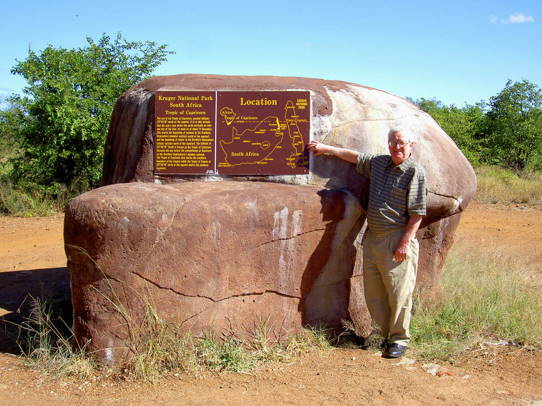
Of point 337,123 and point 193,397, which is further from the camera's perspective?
point 337,123

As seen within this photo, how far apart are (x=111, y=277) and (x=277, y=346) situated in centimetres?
129

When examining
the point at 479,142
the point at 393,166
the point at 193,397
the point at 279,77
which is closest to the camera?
the point at 193,397

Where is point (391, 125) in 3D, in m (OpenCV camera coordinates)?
(1.03, -0.67, 3.98)

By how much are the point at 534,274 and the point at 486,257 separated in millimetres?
550

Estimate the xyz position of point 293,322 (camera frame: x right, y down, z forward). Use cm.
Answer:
(17, 91, 354)

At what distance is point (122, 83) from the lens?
9.03 m

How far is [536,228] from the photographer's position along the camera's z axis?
26.4 ft

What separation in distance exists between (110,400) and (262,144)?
2.19 m

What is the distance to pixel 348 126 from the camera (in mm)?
3904

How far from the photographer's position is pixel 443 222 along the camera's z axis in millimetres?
3930

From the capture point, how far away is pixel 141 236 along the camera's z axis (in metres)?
3.06

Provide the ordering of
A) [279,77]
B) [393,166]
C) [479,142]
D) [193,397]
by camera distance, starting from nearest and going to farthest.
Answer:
[193,397] → [393,166] → [279,77] → [479,142]

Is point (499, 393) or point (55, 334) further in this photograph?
point (55, 334)

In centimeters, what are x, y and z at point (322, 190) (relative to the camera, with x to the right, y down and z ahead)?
(40, -10, 358)

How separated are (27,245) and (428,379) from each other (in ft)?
19.7

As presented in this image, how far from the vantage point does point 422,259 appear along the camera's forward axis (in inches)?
156

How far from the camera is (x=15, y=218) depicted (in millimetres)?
8359

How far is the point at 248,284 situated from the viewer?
336 cm

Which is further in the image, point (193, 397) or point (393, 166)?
point (393, 166)

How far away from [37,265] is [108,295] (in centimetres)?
334

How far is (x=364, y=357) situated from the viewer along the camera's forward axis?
341cm

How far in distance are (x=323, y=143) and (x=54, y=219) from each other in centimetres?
634
